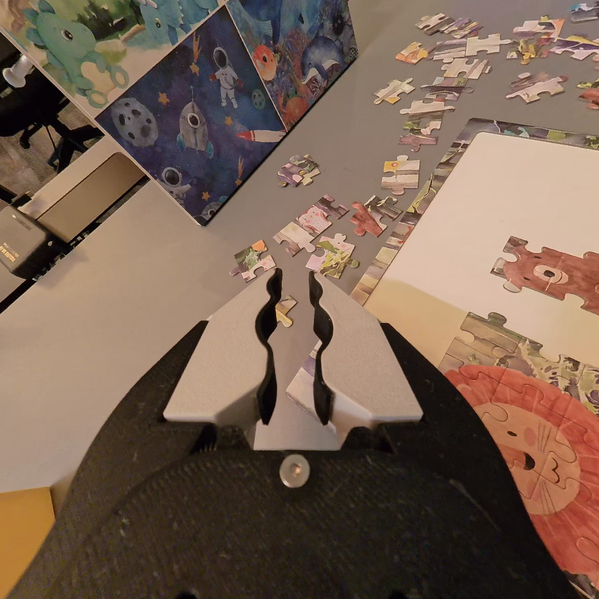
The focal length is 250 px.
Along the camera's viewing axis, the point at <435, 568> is 3.9 cm out.
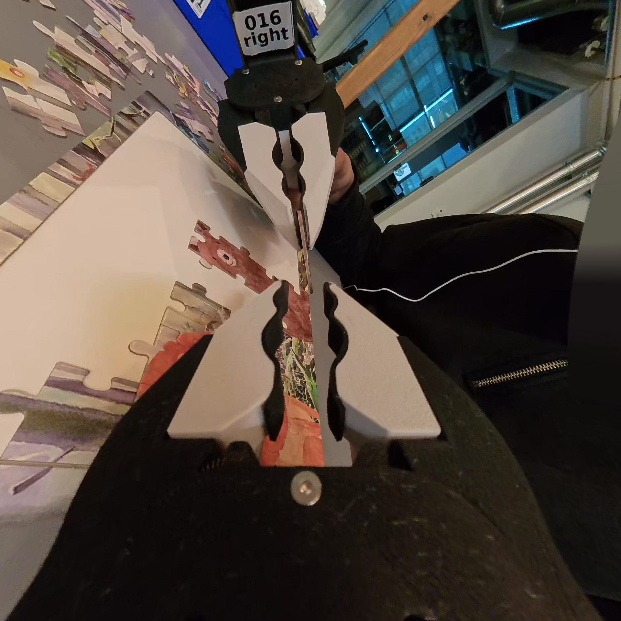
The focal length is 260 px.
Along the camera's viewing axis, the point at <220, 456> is 6.3 cm out.
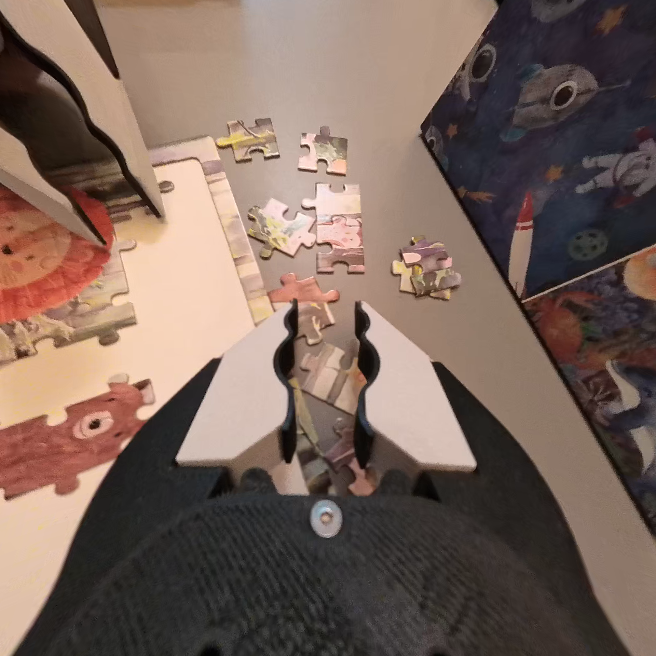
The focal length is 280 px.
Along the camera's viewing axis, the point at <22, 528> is 13.1 cm out.
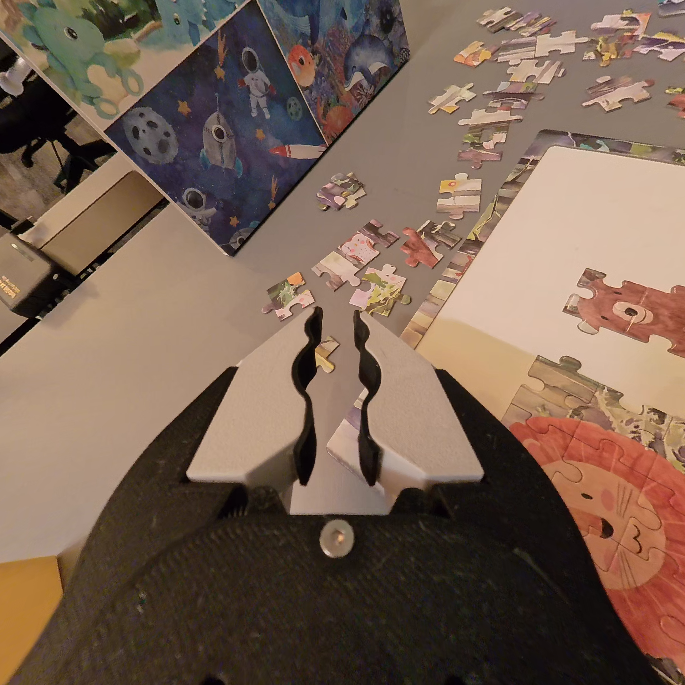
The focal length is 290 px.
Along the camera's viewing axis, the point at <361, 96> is 29.3 cm out.
